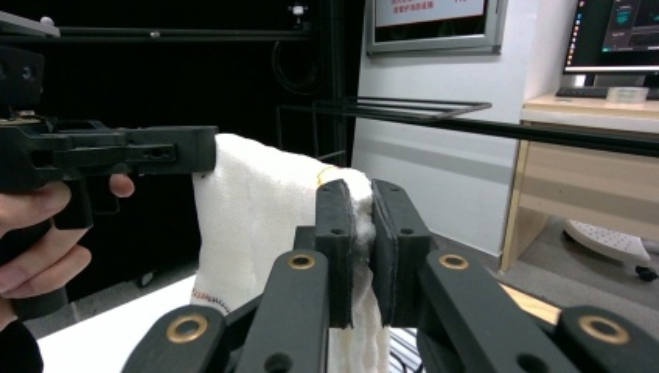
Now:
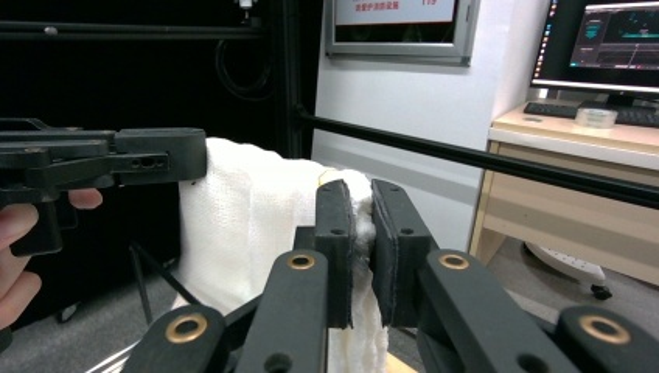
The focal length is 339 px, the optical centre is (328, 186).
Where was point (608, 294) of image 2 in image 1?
[654, 275]
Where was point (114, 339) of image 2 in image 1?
hidden
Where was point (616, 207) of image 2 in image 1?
[651, 177]
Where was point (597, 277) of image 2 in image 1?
[642, 258]
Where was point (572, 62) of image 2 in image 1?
[604, 48]
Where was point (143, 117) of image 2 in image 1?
[213, 108]
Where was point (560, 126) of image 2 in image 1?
[591, 104]
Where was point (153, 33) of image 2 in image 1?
[225, 35]
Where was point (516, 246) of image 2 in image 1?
[556, 235]
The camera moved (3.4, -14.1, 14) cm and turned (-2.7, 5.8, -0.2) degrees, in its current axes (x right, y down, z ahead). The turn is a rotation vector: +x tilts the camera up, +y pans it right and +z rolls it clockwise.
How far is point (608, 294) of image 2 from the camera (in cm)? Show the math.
In image 1: (654, 275)
Lens distortion: small
With the camera's turn undone = (654, 275) rotated by (2.7, -5.8, 0.2) degrees = (590, 252)
Parallax in y = 252 - 294 = -42 px
Pixels from centre = 252 - 186 = 66 px
Depth = (focal length · move down - pixels from centre · move ahead) / parallax = (339 · (-14.1) - 66 · 14) / (-42) = (-4779.9 - 924) / (-42) = -5703.9 / (-42) = 135.8 cm
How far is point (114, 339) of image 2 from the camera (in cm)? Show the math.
In image 1: hidden, so can't triangulate
Estimated depth ≈ 122.6 cm
